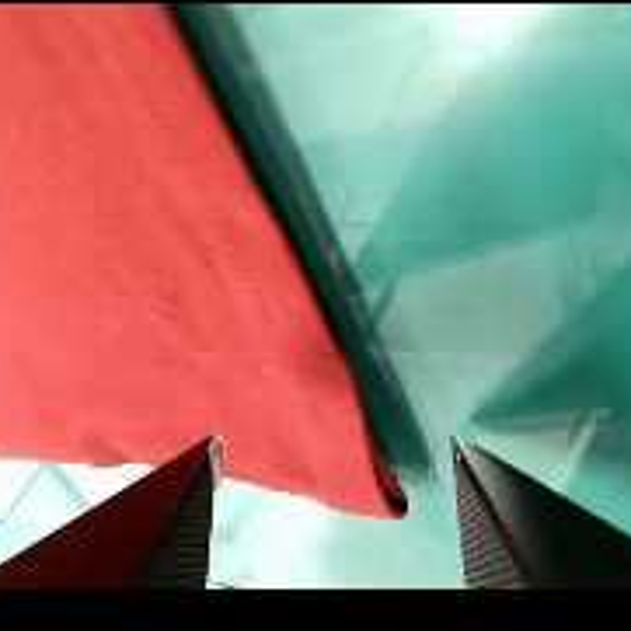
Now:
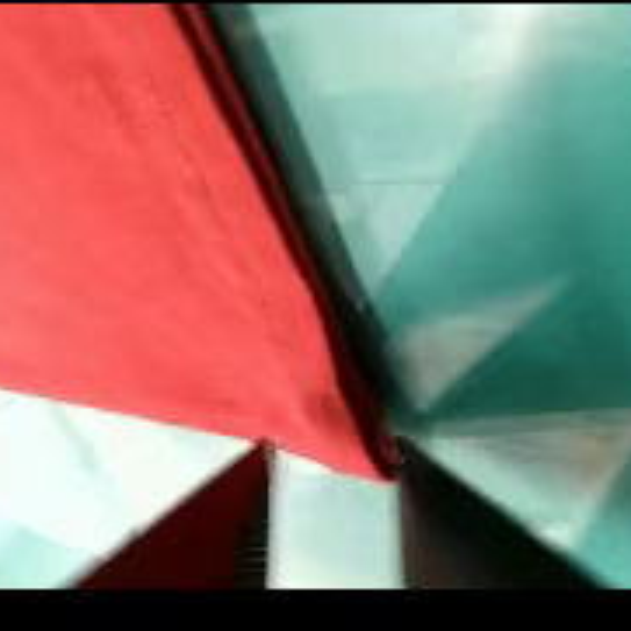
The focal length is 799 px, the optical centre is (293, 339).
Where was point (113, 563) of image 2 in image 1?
on the gripper
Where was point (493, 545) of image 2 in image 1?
on the gripper
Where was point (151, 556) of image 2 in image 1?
on the gripper
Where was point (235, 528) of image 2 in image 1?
on the gripper
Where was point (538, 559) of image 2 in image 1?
on the gripper
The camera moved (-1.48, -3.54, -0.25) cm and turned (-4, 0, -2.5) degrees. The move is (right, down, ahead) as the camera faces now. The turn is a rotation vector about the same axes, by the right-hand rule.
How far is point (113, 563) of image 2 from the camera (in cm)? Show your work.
In image 1: it moves with the camera, so can't triangulate
Estimated depth ≈ 11.0 cm
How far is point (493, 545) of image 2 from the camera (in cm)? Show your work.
In image 1: it moves with the camera, so can't triangulate
Estimated depth ≈ 11.8 cm
